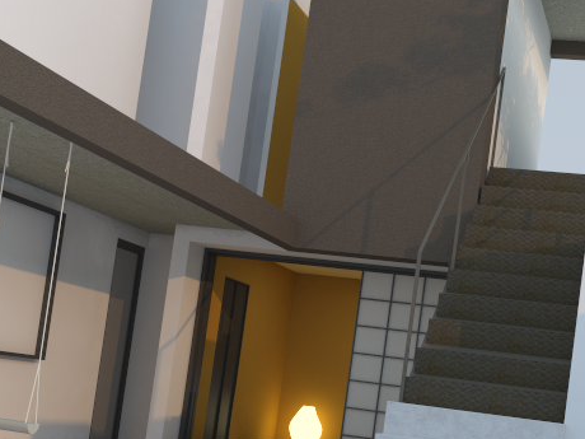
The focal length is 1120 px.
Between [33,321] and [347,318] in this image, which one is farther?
[347,318]

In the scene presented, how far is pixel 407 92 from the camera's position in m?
10.0

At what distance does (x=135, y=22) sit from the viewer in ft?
36.8

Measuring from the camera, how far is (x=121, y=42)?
1099 cm

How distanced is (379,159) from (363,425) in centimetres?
248

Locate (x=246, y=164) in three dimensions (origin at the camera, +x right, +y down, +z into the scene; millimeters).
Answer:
(-558, -659, 14122)

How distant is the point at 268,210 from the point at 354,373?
2.00 meters

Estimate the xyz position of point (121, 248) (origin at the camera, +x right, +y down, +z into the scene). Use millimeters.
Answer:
(-1680, 303, 11365)

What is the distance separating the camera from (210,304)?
11.3 meters

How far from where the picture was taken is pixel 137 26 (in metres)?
11.3

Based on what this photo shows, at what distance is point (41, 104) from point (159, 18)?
624 centimetres

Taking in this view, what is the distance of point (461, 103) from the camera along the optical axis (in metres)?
9.84

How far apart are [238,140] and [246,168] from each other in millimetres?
2450

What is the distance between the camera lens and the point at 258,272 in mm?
12511

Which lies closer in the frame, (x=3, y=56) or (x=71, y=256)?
(x=3, y=56)

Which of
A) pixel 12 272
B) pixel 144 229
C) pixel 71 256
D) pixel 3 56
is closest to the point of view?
pixel 3 56

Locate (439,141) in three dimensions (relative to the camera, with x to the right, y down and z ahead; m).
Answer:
(1.28, -0.67, 9.84)

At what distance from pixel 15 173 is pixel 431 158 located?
3442mm

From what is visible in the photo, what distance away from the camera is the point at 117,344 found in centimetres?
1142

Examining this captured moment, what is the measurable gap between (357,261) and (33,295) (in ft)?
9.47

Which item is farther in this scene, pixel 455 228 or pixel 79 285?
pixel 79 285

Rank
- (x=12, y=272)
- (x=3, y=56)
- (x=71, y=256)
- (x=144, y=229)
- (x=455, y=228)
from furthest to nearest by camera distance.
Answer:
1. (x=144, y=229)
2. (x=71, y=256)
3. (x=12, y=272)
4. (x=455, y=228)
5. (x=3, y=56)

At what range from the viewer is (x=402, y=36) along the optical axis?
10.1m
